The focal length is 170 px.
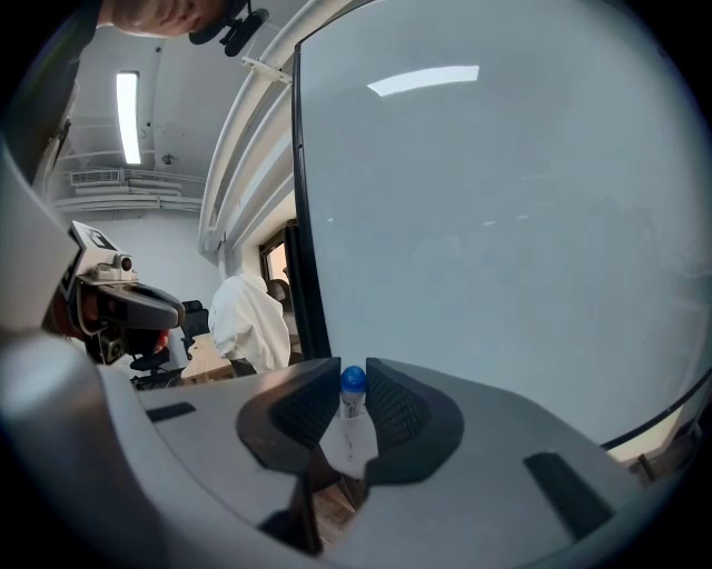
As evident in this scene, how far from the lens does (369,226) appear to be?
0.153m

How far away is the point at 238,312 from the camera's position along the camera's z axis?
646 millimetres

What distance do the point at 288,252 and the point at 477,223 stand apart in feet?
0.653

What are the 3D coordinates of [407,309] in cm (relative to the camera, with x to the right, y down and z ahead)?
(4.5, 2.6, 14.1)

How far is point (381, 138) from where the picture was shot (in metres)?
0.138

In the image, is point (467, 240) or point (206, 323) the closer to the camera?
point (467, 240)

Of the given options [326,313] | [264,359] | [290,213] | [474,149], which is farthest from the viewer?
[290,213]

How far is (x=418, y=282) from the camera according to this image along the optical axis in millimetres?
135

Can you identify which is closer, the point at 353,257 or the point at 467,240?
the point at 467,240

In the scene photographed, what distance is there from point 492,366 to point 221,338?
33.16 inches

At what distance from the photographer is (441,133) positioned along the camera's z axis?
0.362 feet

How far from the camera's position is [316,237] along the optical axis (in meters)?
0.187

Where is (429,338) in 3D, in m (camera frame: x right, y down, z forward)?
(0.063, 0.050, 0.133)

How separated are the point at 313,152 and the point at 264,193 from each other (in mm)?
1589

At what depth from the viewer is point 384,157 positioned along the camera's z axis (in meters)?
0.139

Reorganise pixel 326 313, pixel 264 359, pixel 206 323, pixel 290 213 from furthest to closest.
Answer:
pixel 206 323, pixel 290 213, pixel 264 359, pixel 326 313

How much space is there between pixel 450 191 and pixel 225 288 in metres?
0.961

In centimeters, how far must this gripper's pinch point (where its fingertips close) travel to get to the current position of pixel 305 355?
11.8

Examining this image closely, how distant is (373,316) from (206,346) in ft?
5.319

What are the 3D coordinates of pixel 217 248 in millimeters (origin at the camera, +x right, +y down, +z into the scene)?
(-2276, -512, 2280)

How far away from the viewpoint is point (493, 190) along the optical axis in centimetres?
9.8

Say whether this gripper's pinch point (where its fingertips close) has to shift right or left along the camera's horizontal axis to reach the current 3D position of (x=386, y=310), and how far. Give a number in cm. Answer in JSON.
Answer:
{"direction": "right", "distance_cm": 3.5}

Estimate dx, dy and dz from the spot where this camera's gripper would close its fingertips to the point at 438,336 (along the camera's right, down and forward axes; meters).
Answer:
(0.076, -0.005, 0.022)

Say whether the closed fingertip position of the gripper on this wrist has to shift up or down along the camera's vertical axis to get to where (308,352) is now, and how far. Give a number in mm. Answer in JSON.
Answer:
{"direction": "down", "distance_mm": 39}

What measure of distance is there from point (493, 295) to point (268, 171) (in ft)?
5.006

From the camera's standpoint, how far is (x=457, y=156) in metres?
0.107

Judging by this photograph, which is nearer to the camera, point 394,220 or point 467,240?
point 467,240
